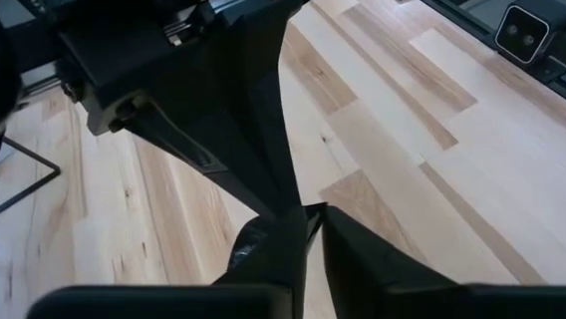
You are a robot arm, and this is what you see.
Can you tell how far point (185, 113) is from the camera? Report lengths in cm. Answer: 9.7 cm.
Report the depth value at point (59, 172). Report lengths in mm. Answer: 428 mm.
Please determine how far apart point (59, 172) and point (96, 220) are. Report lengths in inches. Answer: 4.6 in.
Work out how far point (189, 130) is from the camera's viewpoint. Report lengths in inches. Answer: 3.9 in.
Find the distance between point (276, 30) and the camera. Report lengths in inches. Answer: 4.3 in.
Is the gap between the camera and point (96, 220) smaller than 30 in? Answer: Yes.
